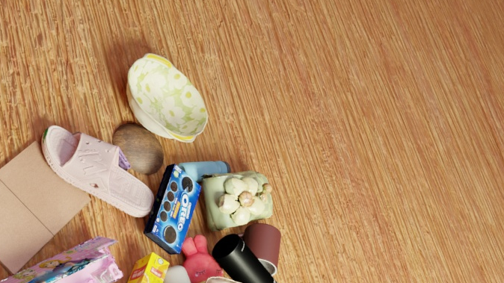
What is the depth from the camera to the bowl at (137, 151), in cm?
131.2
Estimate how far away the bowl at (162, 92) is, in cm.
135.1
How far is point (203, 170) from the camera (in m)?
1.35
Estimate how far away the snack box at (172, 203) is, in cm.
126.2
